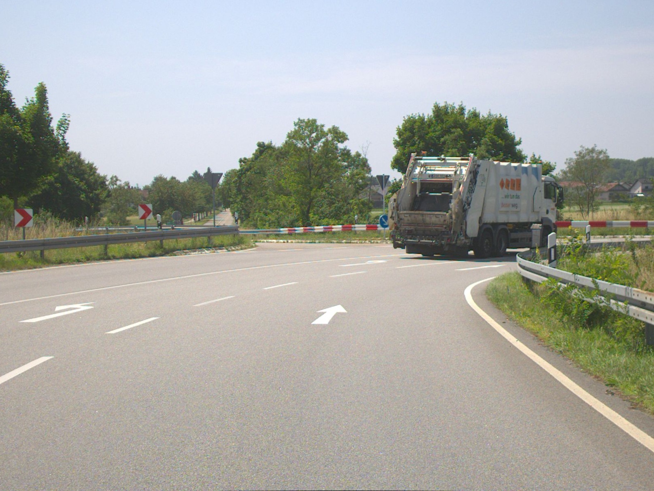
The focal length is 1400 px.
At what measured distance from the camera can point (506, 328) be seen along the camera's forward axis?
19.3 m

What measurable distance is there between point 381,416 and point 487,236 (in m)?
38.3

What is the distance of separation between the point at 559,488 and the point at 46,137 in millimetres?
48650

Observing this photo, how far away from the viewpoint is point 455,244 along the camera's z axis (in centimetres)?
4846

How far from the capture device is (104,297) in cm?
2600

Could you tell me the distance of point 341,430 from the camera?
10.1 m

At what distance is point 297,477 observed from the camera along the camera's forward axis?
824 centimetres

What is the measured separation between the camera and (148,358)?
14.8 m

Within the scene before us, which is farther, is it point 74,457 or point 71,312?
point 71,312

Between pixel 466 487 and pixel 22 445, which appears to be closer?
pixel 466 487

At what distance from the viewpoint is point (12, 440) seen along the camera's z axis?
9.46 meters

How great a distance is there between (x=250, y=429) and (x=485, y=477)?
7.49ft

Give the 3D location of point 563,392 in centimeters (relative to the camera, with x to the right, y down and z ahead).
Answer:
(210, 130, 1242)

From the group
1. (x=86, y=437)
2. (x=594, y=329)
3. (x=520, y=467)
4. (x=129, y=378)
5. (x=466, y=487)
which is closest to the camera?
(x=466, y=487)

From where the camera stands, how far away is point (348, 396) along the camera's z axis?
12.0 meters

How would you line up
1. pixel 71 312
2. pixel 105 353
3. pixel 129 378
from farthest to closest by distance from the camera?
pixel 71 312 > pixel 105 353 > pixel 129 378

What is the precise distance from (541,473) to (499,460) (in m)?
0.48

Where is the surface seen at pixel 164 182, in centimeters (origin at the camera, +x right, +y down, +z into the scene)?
(-542, -210, 4686)

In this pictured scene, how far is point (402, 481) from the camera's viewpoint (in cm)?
817

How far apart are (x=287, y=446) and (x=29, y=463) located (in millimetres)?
1737

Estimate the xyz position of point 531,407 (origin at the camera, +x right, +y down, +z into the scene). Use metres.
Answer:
(1.69, 1.33, 11.55)

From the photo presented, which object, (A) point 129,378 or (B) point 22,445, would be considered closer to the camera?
(B) point 22,445

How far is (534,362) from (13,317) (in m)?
9.04
